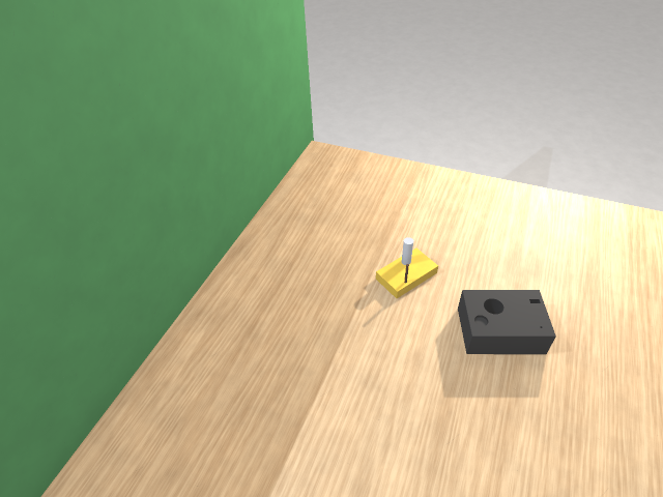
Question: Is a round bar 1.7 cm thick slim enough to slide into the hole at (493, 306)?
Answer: yes

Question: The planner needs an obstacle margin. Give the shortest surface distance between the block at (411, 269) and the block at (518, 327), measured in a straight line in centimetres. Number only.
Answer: 8.5

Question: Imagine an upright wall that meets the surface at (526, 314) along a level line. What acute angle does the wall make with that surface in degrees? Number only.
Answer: 90

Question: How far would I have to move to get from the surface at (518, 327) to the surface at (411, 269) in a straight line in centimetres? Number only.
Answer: 22.3

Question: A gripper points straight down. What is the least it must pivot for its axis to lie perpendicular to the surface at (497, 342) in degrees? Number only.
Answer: 90

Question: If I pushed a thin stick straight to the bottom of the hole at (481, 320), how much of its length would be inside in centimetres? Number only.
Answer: 0.5

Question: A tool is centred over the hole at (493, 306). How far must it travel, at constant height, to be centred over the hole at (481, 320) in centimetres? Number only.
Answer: 4.0

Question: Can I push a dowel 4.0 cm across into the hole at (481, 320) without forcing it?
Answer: no

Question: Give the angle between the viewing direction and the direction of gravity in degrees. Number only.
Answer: 44

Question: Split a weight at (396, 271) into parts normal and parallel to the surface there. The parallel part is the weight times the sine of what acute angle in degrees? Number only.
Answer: 0

